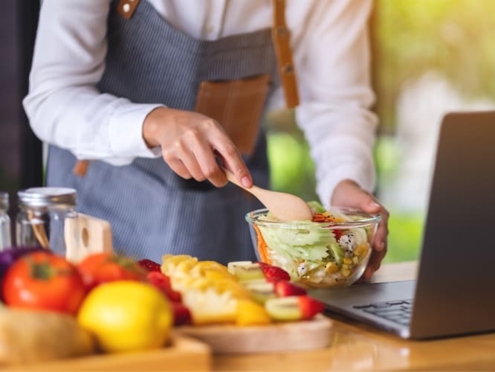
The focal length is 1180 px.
depth order the surface at <147, 196> vs the glass mixing bowl - farther: The surface at <147, 196>.
depth order the wooden spoon at <277, 201> vs the red tomato at <109, 269> - farther: The wooden spoon.
depth order the glass jar at <47, 219> vs the lemon - farther: The glass jar.
depth order the surface at <79, 311> vs the surface at <147, 15> - farther: The surface at <147, 15>.
the surface at <99, 289> distance from viewpoint: 4 ft.
